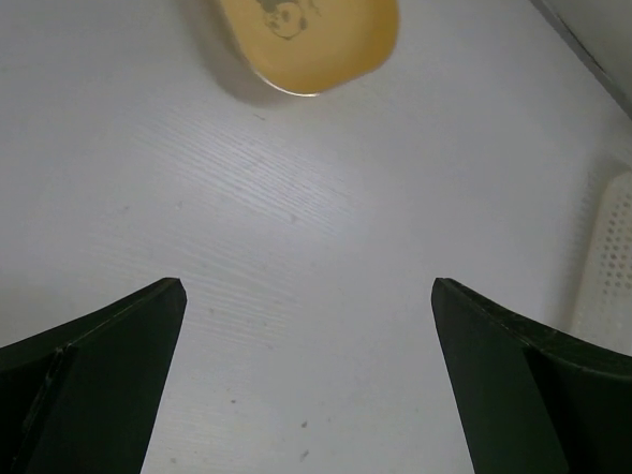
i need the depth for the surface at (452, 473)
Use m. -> 0.442
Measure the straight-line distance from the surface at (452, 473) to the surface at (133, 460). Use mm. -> 430
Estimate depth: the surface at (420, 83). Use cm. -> 38.3
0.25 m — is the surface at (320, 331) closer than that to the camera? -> no
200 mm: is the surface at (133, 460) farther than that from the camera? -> no
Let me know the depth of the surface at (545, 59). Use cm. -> 47.3
